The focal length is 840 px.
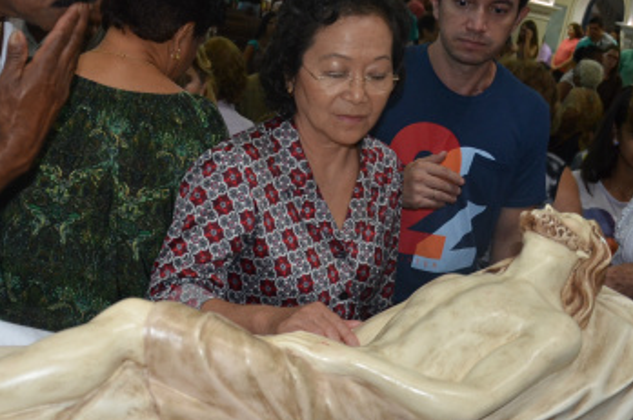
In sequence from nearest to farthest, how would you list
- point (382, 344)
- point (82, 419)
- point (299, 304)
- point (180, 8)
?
point (82, 419)
point (382, 344)
point (299, 304)
point (180, 8)

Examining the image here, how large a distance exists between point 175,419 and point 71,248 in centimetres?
81

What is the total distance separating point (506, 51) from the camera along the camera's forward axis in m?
8.17

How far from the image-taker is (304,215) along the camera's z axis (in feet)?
6.16

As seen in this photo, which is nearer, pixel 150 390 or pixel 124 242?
pixel 150 390

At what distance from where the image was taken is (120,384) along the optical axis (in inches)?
51.3

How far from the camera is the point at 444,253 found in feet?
8.33

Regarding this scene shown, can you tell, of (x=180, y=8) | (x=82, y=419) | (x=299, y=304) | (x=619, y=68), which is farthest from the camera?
(x=619, y=68)

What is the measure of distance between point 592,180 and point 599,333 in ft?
6.70

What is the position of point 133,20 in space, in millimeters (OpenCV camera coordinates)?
(-507, -525, 2296)

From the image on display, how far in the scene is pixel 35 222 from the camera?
2.00m

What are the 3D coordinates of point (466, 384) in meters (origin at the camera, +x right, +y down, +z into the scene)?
(0.24, 0.29, 1.42)

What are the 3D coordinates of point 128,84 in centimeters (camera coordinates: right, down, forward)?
(-49, -33, 217)

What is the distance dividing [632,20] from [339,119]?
12.5 meters

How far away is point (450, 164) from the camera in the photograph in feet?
8.34

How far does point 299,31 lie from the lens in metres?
1.98

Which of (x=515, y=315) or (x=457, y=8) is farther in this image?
(x=457, y=8)

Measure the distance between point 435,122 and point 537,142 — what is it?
0.33 m

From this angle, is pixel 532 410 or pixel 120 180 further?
pixel 120 180

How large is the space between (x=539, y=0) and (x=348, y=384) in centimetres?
1509

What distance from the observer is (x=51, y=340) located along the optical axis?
1.26 m

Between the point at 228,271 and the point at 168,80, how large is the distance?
70 centimetres

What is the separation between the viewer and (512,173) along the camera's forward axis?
2.64m
